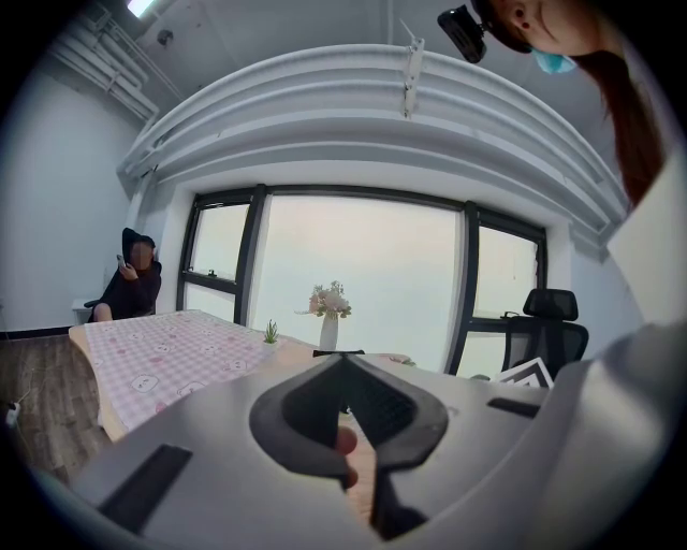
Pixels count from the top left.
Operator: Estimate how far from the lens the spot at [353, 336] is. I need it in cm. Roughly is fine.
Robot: about 114 centimetres
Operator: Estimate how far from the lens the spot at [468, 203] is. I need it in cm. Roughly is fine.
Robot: about 100 centimetres
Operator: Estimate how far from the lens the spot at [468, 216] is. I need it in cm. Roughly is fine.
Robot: about 100 centimetres
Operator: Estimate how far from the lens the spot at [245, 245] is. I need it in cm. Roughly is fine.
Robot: about 119 centimetres
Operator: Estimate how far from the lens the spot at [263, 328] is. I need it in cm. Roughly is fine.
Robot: about 125 centimetres
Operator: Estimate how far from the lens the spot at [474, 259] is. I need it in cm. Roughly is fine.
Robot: about 99 centimetres
